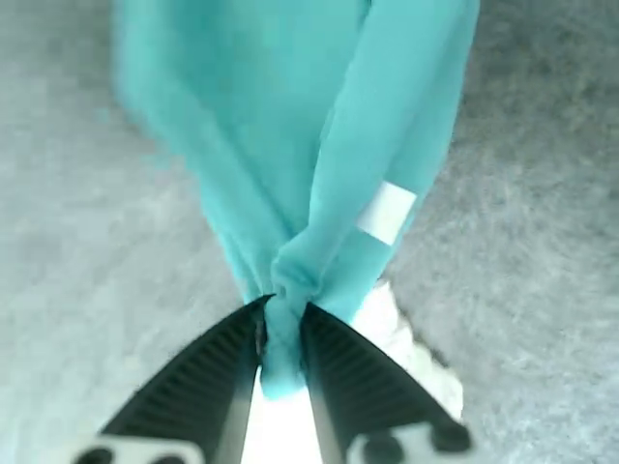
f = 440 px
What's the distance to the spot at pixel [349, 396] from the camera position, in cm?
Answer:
9.1cm
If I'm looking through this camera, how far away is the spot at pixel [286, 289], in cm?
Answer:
13.0cm
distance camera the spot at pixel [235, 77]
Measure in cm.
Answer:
14.7cm
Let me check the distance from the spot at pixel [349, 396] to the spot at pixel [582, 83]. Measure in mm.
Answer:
145mm
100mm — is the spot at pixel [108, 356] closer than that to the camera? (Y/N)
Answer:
N
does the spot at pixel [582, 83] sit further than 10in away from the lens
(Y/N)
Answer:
N
